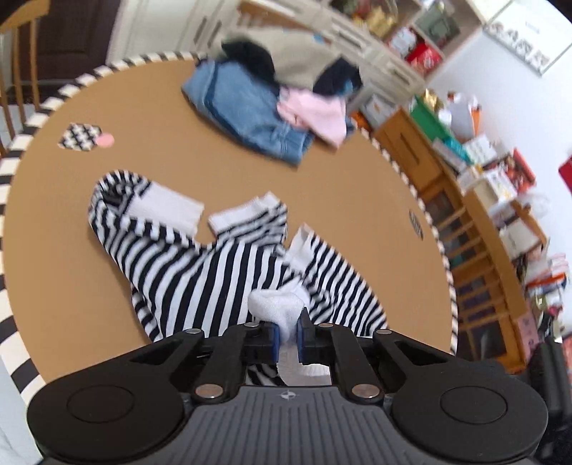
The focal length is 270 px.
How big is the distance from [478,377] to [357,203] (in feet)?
1.469

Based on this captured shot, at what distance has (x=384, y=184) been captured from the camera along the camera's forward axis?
0.594 m

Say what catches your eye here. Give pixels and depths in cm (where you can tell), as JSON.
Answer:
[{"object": "striped shirt", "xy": [215, 265]}, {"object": "white cuff", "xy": [168, 209], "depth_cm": 25.5}, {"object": "small patterned coaster", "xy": [80, 137], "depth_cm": 23.7}, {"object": "round brown table", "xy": [340, 186], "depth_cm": 47.4}]

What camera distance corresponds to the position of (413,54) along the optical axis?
3.837 ft

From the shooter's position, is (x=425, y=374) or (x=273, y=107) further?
(x=273, y=107)

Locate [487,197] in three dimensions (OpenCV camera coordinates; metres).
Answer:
(0.718, -0.181, 0.766)

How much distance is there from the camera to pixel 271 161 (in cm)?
40.2

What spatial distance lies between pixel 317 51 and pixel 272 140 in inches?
10.27

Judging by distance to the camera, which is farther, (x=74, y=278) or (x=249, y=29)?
(x=249, y=29)

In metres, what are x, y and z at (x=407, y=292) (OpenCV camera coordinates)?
(0.207, 0.079, 0.436)

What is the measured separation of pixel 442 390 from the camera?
0.053 m

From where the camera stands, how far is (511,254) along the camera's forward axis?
728mm

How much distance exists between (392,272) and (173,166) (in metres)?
0.378

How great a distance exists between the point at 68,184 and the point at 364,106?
4.859 ft

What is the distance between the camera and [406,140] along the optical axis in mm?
1061

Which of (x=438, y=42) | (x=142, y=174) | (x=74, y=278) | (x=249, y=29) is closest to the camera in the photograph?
(x=74, y=278)

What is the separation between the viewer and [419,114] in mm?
1010

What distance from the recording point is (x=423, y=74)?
4.111 feet
